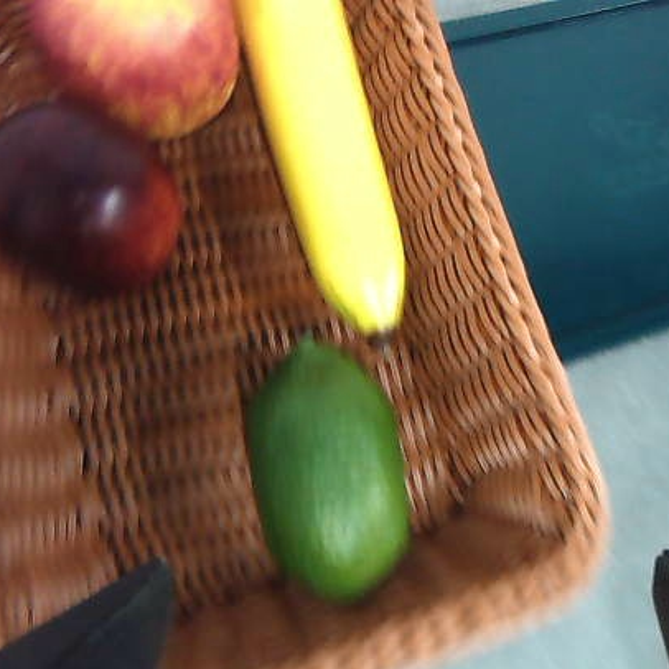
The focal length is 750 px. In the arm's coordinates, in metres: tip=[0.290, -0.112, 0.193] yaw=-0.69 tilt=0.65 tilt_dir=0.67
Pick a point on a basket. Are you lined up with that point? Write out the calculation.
Basket: pixel (519, 422)
Spot straight below the gripper: (362, 591)
Offset right in the image ≈ 0.054 m
Offset up in the image ≈ 0.056 m
Image right, in the arm's axes = (cos(yaw), sin(yaw)) = (cos(-0.69), sin(-0.69)) = (0.771, -0.637)
Image up, in the arm's axes = (-sin(yaw), cos(yaw)) = (0.637, 0.771)
Move = offset right * image right + offset up * image up = 0.054 * (0.771, -0.637) + 0.056 * (0.637, 0.771) = (0.077, 0.009) m
New position = tip + move = (0.290, -0.112) + (0.077, 0.009) = (0.367, -0.103) m
Length of the move = sqrt(0.077^2 + 0.009^2) = 0.078 m
Lined up (within 0.02 m)? 0.078 >= 0.02, so no
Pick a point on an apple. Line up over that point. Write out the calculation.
Apple: pixel (139, 58)
Spot straight below the gripper: (362, 591)
Offset right in the image ≈ -0.077 m
Offset up in the image ≈ 0.165 m
Image right, in the arm's axes = (cos(yaw), sin(yaw)) = (cos(-0.69), sin(-0.69)) = (0.771, -0.637)
Image up, in the arm's axes = (-sin(yaw), cos(yaw)) = (0.637, 0.771)
Move = offset right * image right + offset up * image up = -0.077 * (0.771, -0.637) + 0.165 * (0.637, 0.771) = (0.046, 0.176) m
New position = tip + move = (0.290, -0.112) + (0.046, 0.176) = (0.336, 0.064) m
Length of the move = sqrt(0.046^2 + 0.176^2) = 0.182 m
Lined up already (within 0.02 m)? 0.182 >= 0.02, so no
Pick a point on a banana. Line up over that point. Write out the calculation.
Banana: pixel (322, 157)
Spot straight below the gripper: (362, 591)
Offset right in the image ≈ -0.017 m
Offset up in the image ≈ 0.149 m
Image right, in the arm's axes = (cos(yaw), sin(yaw)) = (cos(-0.69), sin(-0.69)) = (0.771, -0.637)
Image up, in the arm's axes = (-sin(yaw), cos(yaw)) = (0.637, 0.771)
Move = offset right * image right + offset up * image up = -0.017 * (0.771, -0.637) + 0.149 * (0.637, 0.771) = (0.082, 0.126) m
New position = tip + move = (0.290, -0.112) + (0.082, 0.126) = (0.372, 0.014) m
Length of the move = sqrt(0.082^2 + 0.126^2) = 0.150 m
Lined up already (within 0.02 m)? 0.150 >= 0.02, so no
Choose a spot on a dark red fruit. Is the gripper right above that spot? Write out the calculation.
Dark red fruit: pixel (74, 188)
Spot straight below the gripper: (362, 591)
Offset right in the image ≈ -0.092 m
Offset up in the image ≈ 0.119 m
Image right, in the arm's axes = (cos(yaw), sin(yaw)) = (cos(-0.69), sin(-0.69)) = (0.771, -0.637)
Image up, in the arm's axes = (-sin(yaw), cos(yaw)) = (0.637, 0.771)
Move = offset right * image right + offset up * image up = -0.092 * (0.771, -0.637) + 0.119 * (0.637, 0.771) = (0.005, 0.150) m
New position = tip + move = (0.290, -0.112) + (0.005, 0.150) = (0.295, 0.038) m
Length of the move = sqrt(0.005^2 + 0.150^2) = 0.150 m
Lined up (within 0.02 m)? 0.150 >= 0.02, so no
